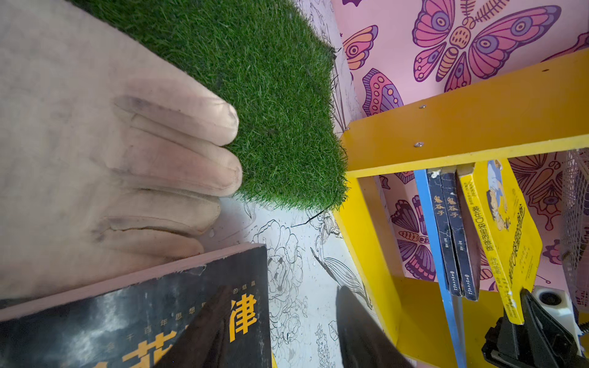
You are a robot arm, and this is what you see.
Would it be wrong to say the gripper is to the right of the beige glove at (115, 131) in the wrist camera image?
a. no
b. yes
a. no
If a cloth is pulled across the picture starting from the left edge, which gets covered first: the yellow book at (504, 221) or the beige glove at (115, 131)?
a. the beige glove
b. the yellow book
a. the beige glove
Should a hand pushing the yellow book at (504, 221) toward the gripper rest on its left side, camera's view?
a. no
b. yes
a. no
